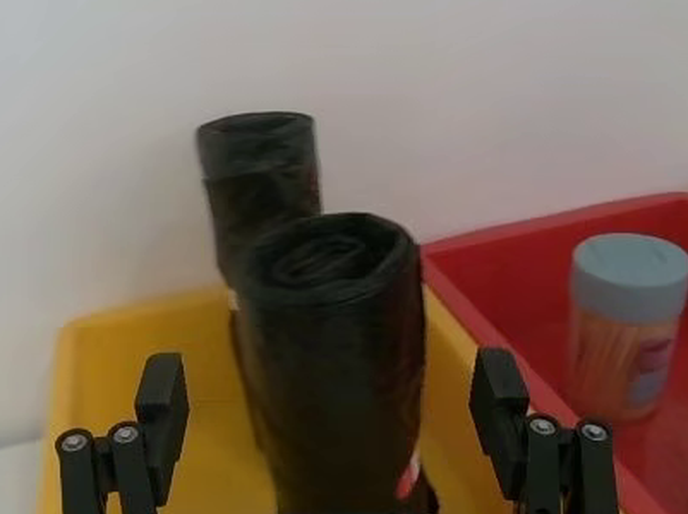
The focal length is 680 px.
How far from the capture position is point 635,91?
15.01 inches

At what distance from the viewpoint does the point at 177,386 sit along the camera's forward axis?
0.543ft

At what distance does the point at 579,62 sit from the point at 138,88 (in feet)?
0.732

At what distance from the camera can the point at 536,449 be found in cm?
14.9

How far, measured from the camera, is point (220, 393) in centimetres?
37.7

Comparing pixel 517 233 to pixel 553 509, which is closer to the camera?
pixel 553 509

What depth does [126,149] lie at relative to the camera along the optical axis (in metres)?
0.300

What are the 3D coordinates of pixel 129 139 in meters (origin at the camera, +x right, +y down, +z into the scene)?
(-0.095, -0.052, 0.298)

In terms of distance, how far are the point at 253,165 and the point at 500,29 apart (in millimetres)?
153

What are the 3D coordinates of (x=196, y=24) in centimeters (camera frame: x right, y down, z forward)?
(-6.2, -9.7, 28.7)

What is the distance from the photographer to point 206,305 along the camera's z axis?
0.357 m

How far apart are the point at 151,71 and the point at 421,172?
14.3 cm

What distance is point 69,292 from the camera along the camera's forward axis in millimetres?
330

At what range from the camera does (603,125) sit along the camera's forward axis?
38.3cm

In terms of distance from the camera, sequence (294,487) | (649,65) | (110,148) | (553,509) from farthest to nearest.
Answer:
(649,65)
(110,148)
(294,487)
(553,509)

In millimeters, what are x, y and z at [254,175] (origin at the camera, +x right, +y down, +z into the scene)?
(-35, -31, 261)

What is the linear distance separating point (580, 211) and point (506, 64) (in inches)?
4.09

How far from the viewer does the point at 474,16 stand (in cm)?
33.0

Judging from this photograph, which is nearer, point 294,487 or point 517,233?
point 294,487

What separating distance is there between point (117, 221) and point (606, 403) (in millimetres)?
257

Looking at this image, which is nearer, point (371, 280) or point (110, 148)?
point (371, 280)

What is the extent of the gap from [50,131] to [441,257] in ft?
0.675

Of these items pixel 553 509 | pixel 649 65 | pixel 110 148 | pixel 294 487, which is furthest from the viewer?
pixel 649 65
